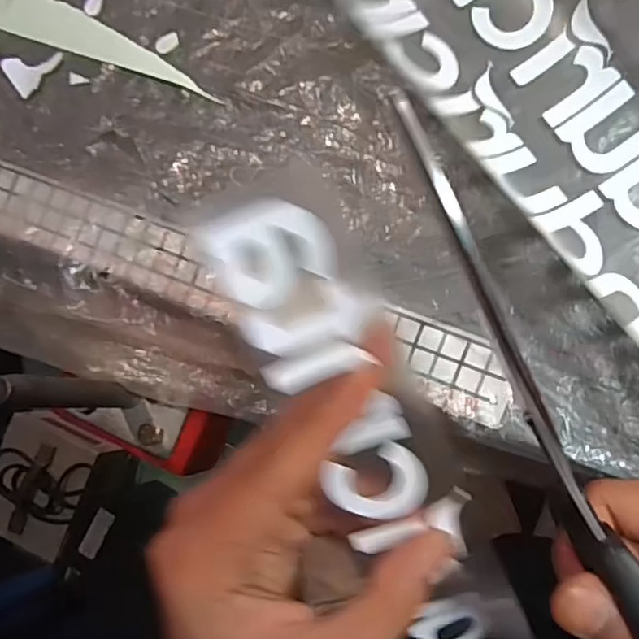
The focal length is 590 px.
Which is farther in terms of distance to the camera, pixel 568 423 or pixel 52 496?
pixel 52 496

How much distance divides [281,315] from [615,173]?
14.6cm

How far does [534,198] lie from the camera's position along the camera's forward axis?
21.7cm

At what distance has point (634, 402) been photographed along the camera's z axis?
216 mm

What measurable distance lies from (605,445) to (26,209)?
0.881 ft

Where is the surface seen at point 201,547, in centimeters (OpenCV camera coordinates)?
(-3.7, 7.3, 18.4)

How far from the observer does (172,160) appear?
0.872 feet

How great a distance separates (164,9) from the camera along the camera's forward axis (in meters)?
0.280

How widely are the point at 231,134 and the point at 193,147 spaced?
0.69 inches

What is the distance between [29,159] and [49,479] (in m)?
0.910

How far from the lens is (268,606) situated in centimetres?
19.0

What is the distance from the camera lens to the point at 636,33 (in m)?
0.223

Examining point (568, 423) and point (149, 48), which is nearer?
point (568, 423)

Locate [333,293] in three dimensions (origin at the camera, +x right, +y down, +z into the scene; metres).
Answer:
(0.005, -0.007, 0.176)

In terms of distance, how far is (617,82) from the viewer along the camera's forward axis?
22.8cm

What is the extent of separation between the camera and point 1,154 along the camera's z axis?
289 millimetres

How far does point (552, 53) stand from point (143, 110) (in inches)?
6.91

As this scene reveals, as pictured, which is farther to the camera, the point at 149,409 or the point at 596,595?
the point at 149,409

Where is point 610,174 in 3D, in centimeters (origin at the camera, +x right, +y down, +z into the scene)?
(11.4, -5.6, 22.6)

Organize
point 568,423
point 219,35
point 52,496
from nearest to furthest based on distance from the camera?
point 568,423 → point 219,35 → point 52,496

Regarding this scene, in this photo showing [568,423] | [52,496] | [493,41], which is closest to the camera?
[568,423]

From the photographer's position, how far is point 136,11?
0.282 metres

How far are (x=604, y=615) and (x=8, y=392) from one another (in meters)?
0.200
